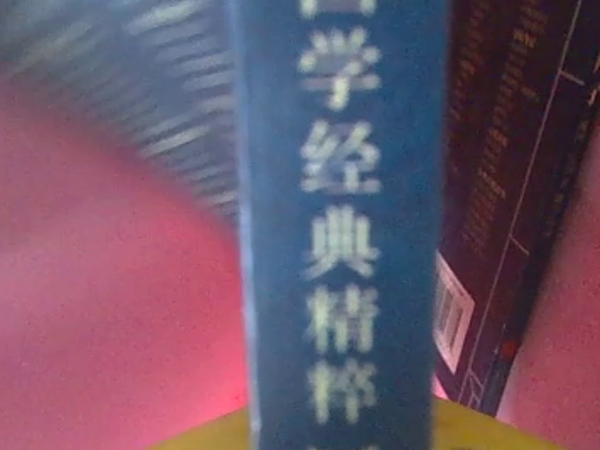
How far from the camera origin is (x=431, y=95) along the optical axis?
42mm

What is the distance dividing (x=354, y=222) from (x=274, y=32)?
0.044 ft

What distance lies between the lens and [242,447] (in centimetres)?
7.5

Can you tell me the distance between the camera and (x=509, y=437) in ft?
0.24

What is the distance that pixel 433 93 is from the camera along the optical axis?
0.04 metres

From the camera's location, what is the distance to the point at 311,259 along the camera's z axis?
4.6 centimetres

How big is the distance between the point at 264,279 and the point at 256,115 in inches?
0.44

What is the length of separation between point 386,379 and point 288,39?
0.97 inches

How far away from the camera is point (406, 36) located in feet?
0.14

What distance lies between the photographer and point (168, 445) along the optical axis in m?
0.07

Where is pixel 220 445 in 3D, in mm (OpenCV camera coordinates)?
(-9, 24, 75)

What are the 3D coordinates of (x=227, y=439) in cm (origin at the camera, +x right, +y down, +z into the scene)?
(-0.8, 2.4, 7.7)

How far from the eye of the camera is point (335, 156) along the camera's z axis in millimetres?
44

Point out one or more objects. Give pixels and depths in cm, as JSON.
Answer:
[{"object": "navy book", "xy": [337, 102], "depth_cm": 4.3}]

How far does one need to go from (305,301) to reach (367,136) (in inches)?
0.48
